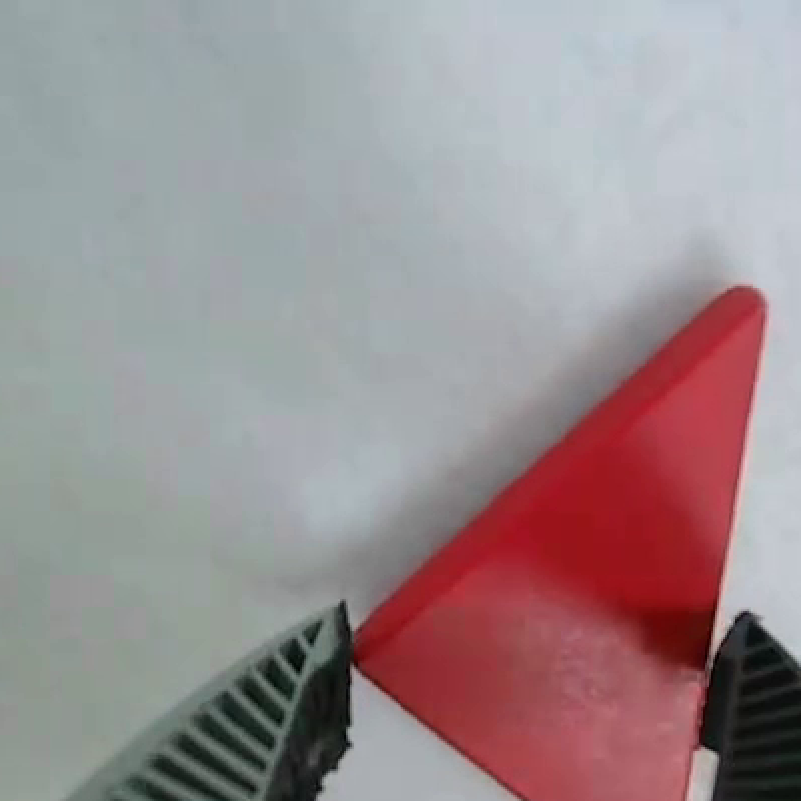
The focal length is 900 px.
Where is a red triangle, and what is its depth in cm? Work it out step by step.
Position in the image: (546, 640)
Endpoints: (440, 553), (716, 598)
Size in pixels = √((716 - 440)² + (598 - 553)²) = 280 px
True size ≈ 3.7 cm
Distance from the camera = focal length · true size / size in pixels = 900 · 3.7 / 280 = 11.9 cm
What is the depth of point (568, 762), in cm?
12.8
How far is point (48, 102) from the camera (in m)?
0.099
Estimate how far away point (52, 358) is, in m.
0.112
